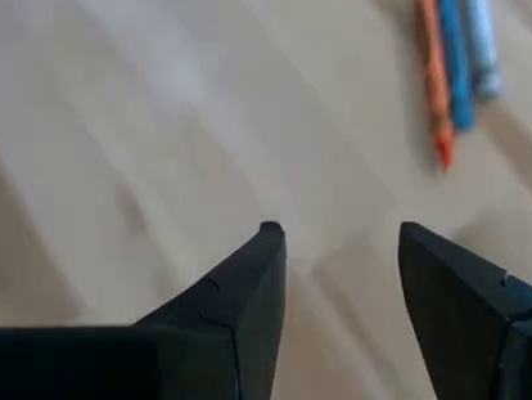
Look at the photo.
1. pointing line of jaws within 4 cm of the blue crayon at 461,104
No
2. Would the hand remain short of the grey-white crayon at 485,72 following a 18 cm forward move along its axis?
No
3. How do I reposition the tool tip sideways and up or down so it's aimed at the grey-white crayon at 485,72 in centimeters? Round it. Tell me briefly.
The move is 6 cm right and 3 cm up.
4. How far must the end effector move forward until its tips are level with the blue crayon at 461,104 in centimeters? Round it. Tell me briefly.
7 cm along the approach axis.
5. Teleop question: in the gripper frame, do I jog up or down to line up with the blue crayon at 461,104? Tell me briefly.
The gripper should go up.
